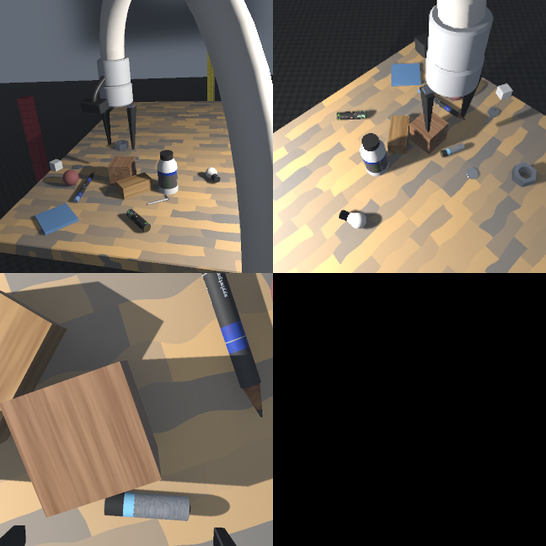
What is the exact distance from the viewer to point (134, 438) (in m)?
0.14

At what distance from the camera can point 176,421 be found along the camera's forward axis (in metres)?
0.20

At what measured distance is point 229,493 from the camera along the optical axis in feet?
0.67

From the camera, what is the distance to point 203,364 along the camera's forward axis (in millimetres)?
193

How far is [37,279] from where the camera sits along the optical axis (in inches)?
7.44

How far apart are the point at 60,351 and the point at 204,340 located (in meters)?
0.08

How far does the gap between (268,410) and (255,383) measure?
0.02m

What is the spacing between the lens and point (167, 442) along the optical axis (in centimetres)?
20.1

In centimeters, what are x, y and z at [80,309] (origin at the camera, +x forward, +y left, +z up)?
(19.1, 3.2, 5.7)

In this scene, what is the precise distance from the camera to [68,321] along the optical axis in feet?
0.63

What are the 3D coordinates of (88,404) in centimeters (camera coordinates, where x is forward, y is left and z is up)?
(14.3, 2.1, 0.2)

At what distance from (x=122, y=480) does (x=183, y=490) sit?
0.230 ft

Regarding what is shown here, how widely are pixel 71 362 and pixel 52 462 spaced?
2.76 inches

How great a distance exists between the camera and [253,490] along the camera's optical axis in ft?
0.67

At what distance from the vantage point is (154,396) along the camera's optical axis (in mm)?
197

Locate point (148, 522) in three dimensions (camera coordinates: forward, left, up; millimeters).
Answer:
(210, -8, -72)

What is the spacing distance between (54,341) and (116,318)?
0.123 feet

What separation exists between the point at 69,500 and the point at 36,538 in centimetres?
8.3
